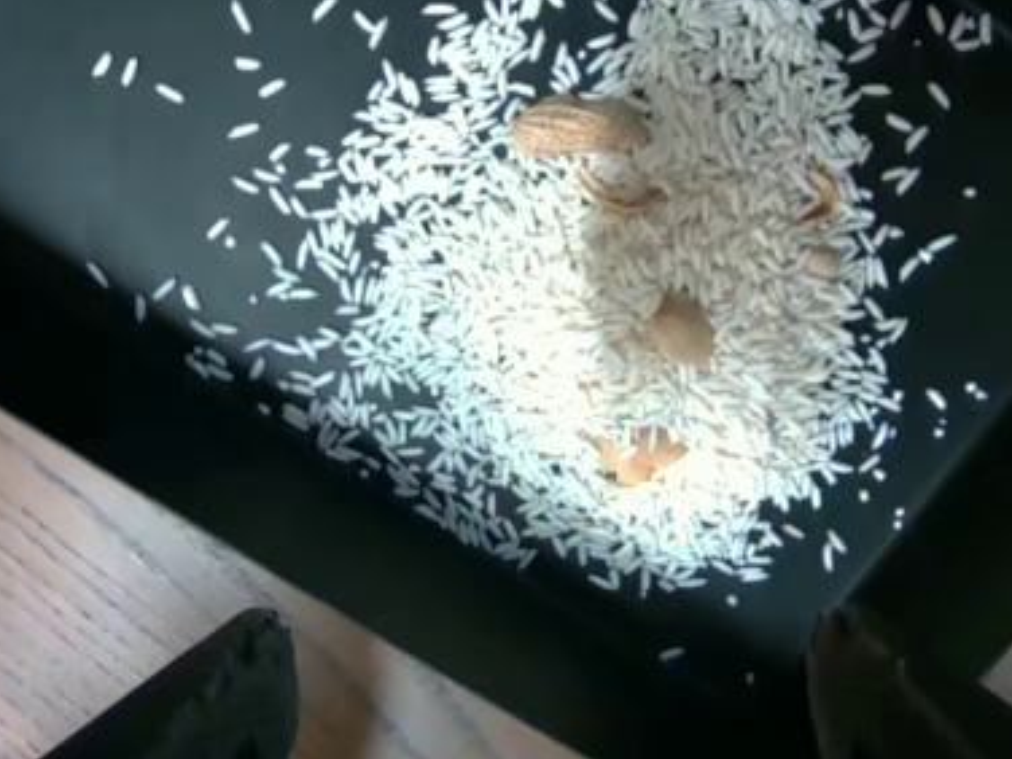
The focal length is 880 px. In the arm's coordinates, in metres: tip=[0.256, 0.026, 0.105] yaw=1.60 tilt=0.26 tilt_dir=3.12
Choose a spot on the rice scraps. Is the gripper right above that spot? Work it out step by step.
Rice scraps: pixel (593, 318)
Spot straight below the gripper: (534, 393)
Gap right in the picture ≈ 0.014 m
Gap up in the picture ≈ 0.019 m
Picture right, in the arm's axes = (cos(yaw), sin(yaw)) = (cos(1.60), sin(1.60)) = (-0.029, 1.000)
Picture up, in the arm's axes = (-sin(yaw), cos(yaw)) = (-1.000, -0.029)
Move = gap right × picture right + gap up × picture up = 0.014 × (-0.029, 1.000) + 0.019 × (-1.000, -0.029) = (-0.019, 0.013) m
Target = tip + move = (0.256, 0.026) + (-0.019, 0.013) = (0.237, 0.039) m
Length of the move = √((-0.019)² + 0.013²) = 0.023 m
Lined up (within 0.02 m)? 0.023 ≥ 0.02, so no
